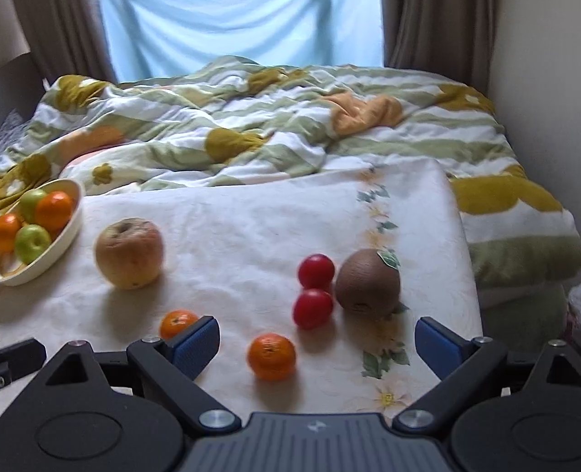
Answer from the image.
<question>Report the depth value at the point at [234, 48].</question>
<answer>1.338 meters</answer>
<question>Quick one: depth of the point at [334, 298]?</question>
<answer>0.276 meters</answer>
<question>Of the point at [211, 347] and the point at [380, 246], which has the smaller depth?</question>
<answer>The point at [211, 347]</answer>
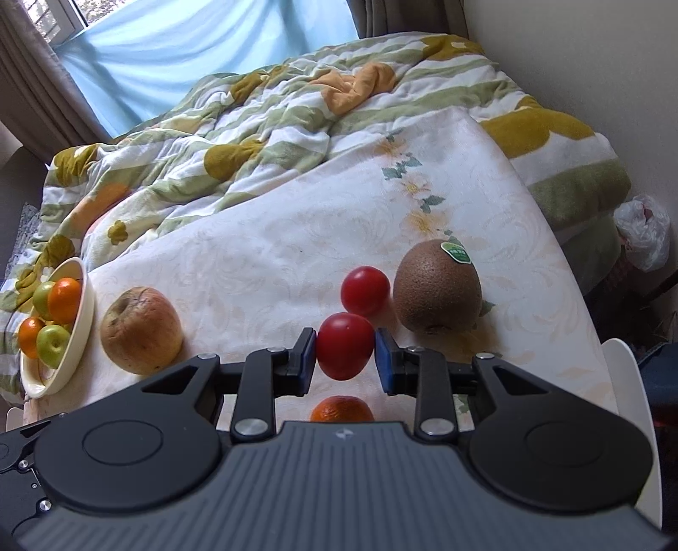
<question>Report the depth value at the point at [92, 315].</question>
<answer>0.268 meters</answer>
<question>Quick one: depth of the point at [185, 166]?</question>
<answer>0.654 meters</answer>
<question>Of the point at [529, 390] and the point at [154, 96], which has the smaller depth?</question>
<answer>The point at [529, 390]</answer>
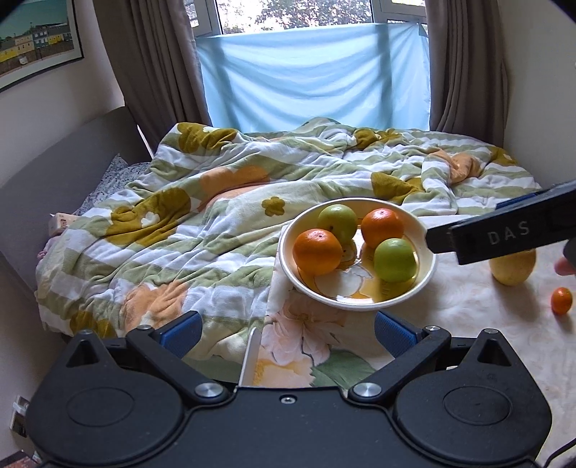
<question>Report the depth value at the point at [453, 254].</question>
<answer>0.315 meters</answer>
<question>Quick one: depth of the point at [314, 201]?</question>
<answer>0.733 meters</answer>
<question>Of the point at [392, 99] and the point at [141, 202], which has the smaller depth?</question>
<answer>The point at [141, 202]</answer>
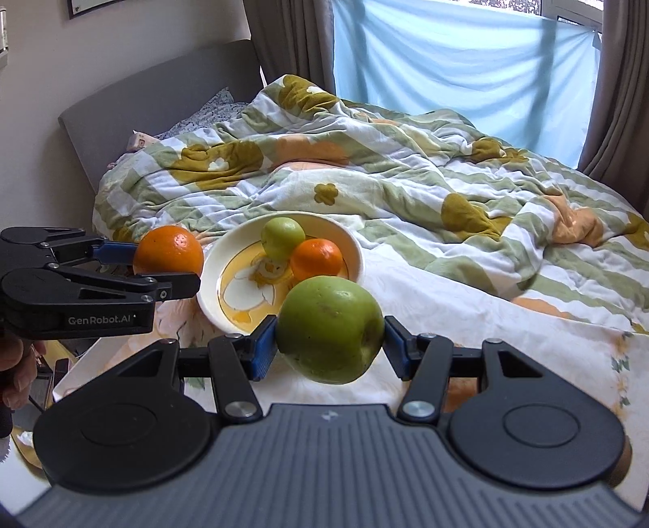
<question>Report the depth value at the point at [170, 89].</question>
<answer>1.038 meters</answer>
<question>Quick one: depth of the point at [209, 63]?</question>
<answer>1.155 meters</answer>
<question>Of the point at [407, 258] and the point at [360, 173], which has the smaller depth?</question>
<answer>The point at [407, 258]</answer>
